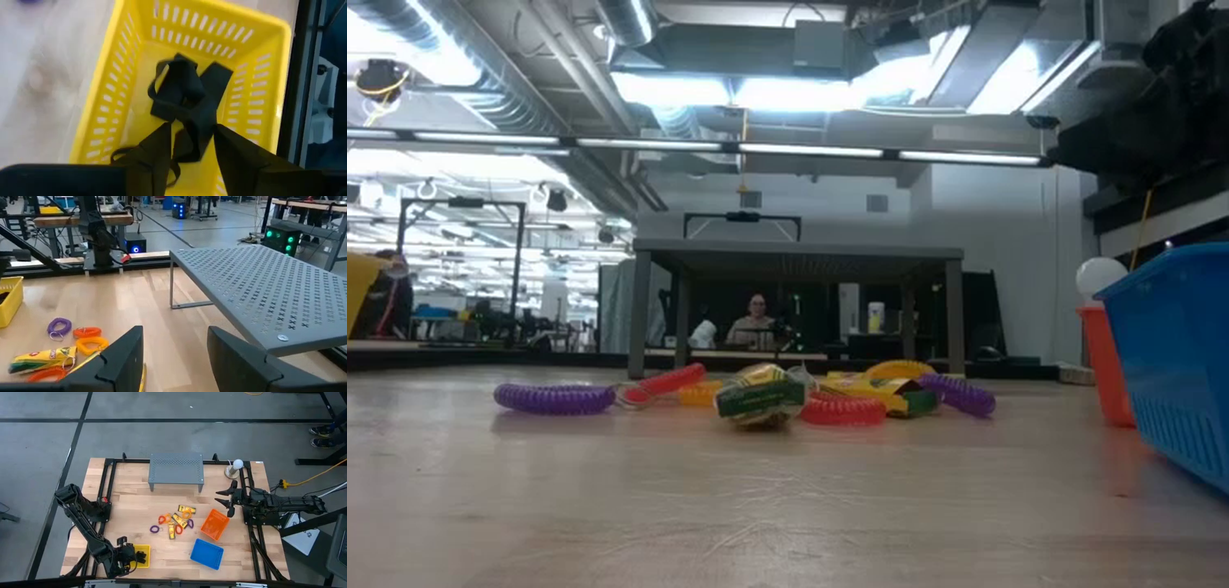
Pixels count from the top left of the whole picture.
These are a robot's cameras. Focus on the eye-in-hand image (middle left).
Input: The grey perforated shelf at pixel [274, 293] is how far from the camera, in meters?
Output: 0.302 meters
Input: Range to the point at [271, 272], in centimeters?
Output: 37.3 centimeters
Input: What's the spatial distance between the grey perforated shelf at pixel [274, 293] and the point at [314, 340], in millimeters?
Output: 99 millimeters
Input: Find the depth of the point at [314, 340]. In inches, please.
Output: 8.4 inches
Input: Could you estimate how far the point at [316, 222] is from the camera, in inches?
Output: 127.7 inches
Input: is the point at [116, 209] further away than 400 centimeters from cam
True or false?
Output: false
